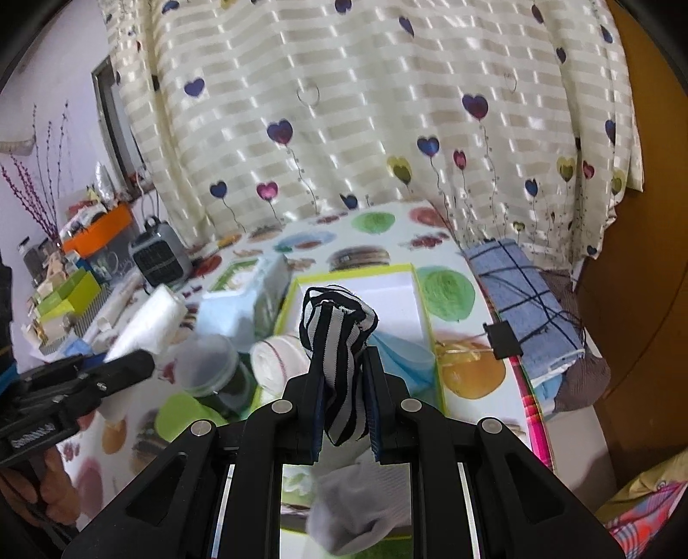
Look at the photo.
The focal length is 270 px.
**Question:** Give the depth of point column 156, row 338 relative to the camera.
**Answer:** 12.8 cm

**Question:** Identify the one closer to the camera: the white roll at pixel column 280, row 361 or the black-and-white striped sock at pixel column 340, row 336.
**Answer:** The black-and-white striped sock

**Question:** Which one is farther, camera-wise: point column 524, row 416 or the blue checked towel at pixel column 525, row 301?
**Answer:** The blue checked towel at pixel column 525, row 301

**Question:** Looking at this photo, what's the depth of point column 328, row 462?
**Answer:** 13.8 cm

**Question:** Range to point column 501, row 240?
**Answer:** 60.1 cm

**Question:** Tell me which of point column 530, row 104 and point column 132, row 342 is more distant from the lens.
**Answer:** Point column 530, row 104

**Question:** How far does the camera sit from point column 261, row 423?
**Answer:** 6.9 cm

